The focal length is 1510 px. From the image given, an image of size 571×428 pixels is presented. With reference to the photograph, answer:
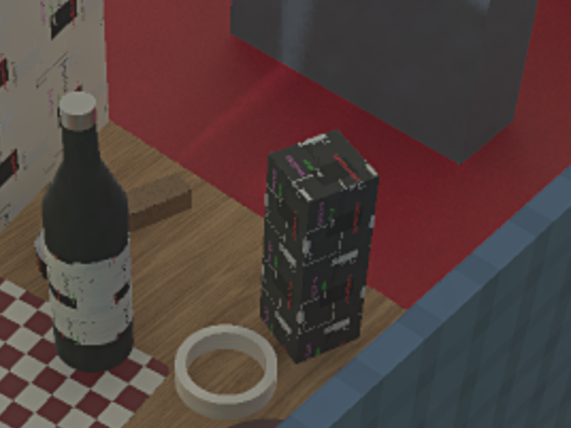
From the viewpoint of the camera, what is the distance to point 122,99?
2.789 m

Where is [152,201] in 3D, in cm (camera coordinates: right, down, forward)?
(-13.6, -1.3, 154.2)

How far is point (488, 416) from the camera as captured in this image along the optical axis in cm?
99.1

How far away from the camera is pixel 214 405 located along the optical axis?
4.485ft

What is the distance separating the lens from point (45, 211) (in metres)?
1.292

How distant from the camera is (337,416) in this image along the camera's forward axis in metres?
0.781

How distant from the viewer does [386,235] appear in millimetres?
2567

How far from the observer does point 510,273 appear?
877 millimetres

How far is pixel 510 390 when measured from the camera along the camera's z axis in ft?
3.280

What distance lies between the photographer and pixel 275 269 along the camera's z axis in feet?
4.576
